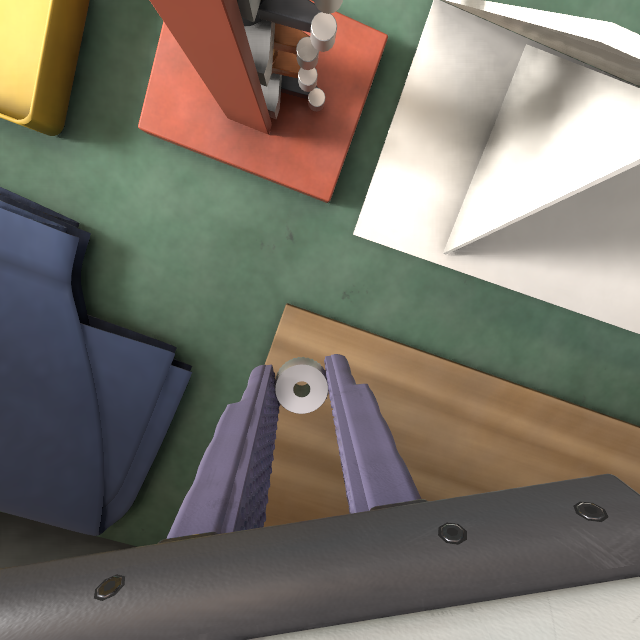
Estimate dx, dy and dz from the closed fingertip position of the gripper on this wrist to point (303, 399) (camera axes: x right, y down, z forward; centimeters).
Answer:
(0.1, 0.8, -1.2)

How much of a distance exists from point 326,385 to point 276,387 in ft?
0.083

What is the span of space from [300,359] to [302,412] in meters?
0.027

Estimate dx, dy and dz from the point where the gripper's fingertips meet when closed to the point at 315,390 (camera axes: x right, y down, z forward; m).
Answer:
(0.007, 0.003, -0.013)

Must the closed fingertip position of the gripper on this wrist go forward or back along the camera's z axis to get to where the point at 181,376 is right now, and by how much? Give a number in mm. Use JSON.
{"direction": "forward", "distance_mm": 135}

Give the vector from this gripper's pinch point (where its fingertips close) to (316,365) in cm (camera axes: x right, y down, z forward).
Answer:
(0.8, -1.0, -1.3)

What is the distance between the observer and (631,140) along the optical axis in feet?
0.551

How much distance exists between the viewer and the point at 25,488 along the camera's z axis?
34.5cm

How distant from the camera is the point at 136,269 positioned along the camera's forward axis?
336 mm

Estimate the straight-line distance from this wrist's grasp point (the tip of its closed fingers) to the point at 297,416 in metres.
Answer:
0.171

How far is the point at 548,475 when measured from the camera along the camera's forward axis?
393 millimetres

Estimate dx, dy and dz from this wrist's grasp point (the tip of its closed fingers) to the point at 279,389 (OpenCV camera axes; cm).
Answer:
(-1.1, 0.2, -1.4)

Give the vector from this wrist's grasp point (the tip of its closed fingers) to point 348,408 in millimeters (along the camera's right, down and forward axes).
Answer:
(20, -1, -68)

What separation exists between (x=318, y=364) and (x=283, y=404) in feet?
0.089

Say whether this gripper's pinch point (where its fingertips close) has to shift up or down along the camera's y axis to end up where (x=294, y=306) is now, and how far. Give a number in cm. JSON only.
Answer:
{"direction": "up", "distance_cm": 4.5}

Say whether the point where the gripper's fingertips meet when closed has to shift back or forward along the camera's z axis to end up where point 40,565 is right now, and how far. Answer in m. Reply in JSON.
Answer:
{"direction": "back", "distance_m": 0.135}

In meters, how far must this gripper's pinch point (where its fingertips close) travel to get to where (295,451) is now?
0.194

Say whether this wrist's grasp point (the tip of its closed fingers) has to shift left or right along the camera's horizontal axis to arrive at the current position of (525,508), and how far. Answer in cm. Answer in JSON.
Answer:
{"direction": "right", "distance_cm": 4.6}

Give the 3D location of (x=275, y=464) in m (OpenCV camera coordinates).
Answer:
(-0.044, 0.143, 0.376)

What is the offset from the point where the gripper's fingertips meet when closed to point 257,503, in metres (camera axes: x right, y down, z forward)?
(-0.009, 0.023, -0.089)
